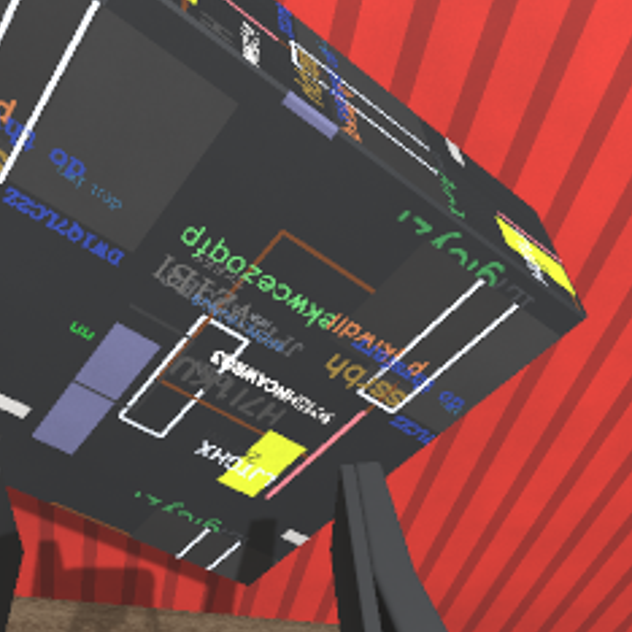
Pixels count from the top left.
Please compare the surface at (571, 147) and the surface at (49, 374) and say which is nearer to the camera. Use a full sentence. In this photo, of the surface at (571, 147) and the surface at (49, 374), the one closer to the camera is the surface at (49, 374).
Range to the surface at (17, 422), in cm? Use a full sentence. The surface at (17, 422) lies at roughly 19.8 cm from the camera.
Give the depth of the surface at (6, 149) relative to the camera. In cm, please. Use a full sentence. From the lens, the surface at (6, 149) is about 15.7 cm away.
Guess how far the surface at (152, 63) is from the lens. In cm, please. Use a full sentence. The camera depth at the surface at (152, 63) is 15.1 cm.
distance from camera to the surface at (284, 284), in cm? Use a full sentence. Relative to the camera, the surface at (284, 284) sits at a depth of 18.0 cm.
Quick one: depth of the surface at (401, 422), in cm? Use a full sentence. The camera sees the surface at (401, 422) at a depth of 20.7 cm.
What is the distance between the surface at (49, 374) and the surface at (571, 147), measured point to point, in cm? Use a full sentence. Taking depth into account, the surface at (49, 374) and the surface at (571, 147) are 14.1 cm apart.
